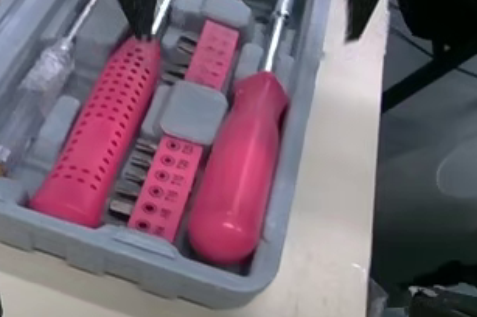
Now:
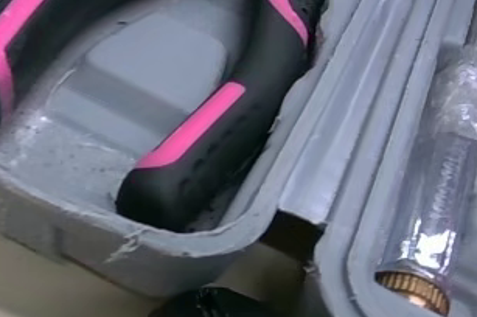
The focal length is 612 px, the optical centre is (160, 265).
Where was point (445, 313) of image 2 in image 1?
[0, 174]
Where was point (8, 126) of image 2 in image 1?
out of view
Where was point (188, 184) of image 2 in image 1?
out of view
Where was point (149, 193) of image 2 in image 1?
out of view
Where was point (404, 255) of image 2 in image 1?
out of view
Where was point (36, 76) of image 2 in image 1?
out of view
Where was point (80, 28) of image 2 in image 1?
out of view
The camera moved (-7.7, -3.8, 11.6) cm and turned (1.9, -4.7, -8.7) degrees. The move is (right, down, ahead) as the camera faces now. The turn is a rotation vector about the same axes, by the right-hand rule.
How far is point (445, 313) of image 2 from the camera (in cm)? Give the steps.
In image 1: (0, 174)
Lens distortion: small
Corrected for the turn = (0, 174) rotated by (-1.9, 4.7, 8.7) degrees = (67, 177)
Disparity in x = 67 − 445 = -378 px
Pixels from centre = 67 − 160 = -93 px
Depth = (focal length × move right − pixels from centre × move ahead) / disparity = (612 × (-7.7) − (-93) × 11.6) / (-378) = (-4712.4 − (-1078.8)) / (-378) = -3633.6 / (-378) = 9.6 cm
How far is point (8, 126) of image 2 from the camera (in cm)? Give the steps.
In image 1: out of view, so can't triangulate
Depth by eye ≈ 11.0 cm
